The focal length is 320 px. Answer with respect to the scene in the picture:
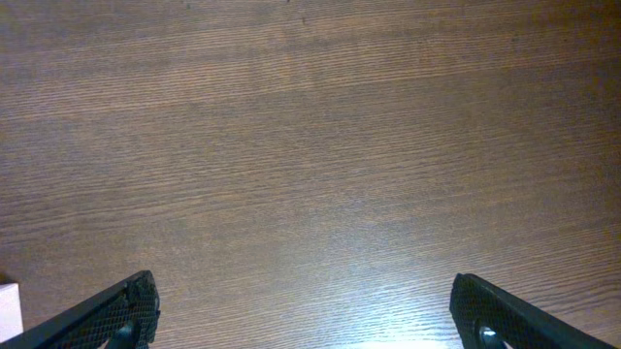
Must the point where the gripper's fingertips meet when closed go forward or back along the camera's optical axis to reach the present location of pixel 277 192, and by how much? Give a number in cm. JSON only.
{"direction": "forward", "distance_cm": 20.5}

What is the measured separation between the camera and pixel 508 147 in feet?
1.109

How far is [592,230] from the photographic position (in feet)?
1.138

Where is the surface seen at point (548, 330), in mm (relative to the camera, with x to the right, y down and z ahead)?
(47, 31, 61)

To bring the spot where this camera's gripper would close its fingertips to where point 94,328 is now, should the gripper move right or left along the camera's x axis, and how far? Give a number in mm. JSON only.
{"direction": "left", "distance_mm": 46}

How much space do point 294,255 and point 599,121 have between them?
14.80 inches

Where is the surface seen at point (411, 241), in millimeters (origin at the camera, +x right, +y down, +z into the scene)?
(105, 69, 316)

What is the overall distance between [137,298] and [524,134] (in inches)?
15.37

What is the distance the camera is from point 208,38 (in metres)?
0.299

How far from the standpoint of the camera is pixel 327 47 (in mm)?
315

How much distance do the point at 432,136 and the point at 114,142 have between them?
306 mm

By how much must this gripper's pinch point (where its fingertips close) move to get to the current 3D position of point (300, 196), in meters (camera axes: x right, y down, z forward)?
(-0.007, -0.013, 0.208)

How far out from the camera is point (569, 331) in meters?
0.060

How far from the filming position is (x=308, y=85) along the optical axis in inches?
12.21

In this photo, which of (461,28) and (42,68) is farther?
(461,28)

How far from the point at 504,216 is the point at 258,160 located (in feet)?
0.866

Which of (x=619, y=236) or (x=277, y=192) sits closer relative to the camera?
(x=277, y=192)

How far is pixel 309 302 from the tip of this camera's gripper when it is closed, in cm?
22.2

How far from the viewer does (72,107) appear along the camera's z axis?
27.9cm

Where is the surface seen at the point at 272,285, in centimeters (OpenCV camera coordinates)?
(-3.3, 10.5, 29.5)

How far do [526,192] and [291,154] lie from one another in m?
0.257

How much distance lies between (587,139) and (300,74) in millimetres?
332

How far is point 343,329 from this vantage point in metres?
0.302

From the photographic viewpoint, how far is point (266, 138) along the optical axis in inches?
11.87

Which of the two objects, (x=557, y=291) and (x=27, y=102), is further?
(x=557, y=291)
